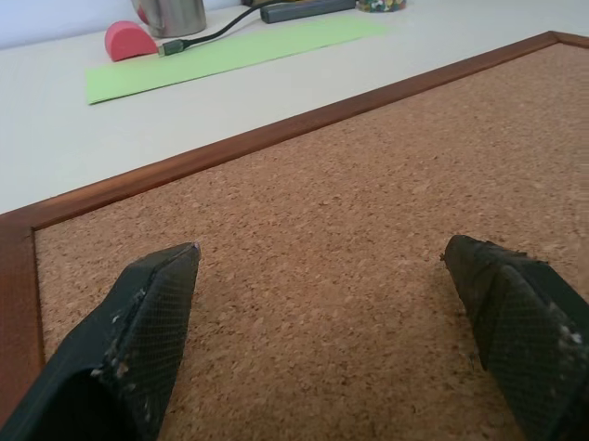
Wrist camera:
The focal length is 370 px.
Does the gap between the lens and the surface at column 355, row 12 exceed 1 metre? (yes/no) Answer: no
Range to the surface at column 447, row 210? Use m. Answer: 0.138 metres
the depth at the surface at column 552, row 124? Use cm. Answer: 18.1 centimetres
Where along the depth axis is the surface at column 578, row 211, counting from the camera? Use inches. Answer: 5.2 inches
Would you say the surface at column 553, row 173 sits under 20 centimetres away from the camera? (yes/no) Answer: yes
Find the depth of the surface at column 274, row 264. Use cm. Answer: 12.4 centimetres
